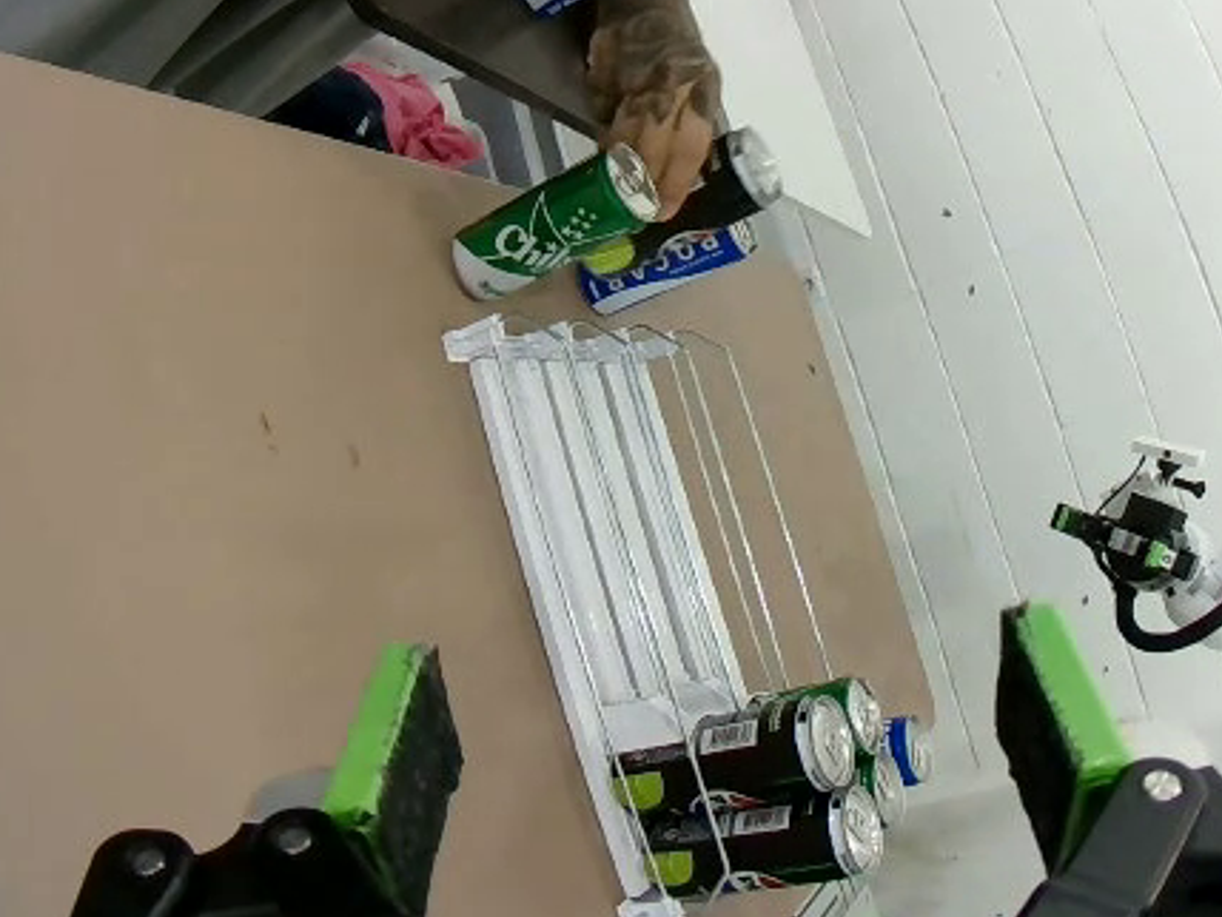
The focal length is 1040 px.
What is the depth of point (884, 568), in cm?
116.4
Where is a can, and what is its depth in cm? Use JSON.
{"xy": [602, 197], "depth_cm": 58.2}
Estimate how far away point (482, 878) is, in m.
0.461
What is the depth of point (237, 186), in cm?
47.6
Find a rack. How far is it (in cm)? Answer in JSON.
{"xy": [622, 434], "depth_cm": 73.1}
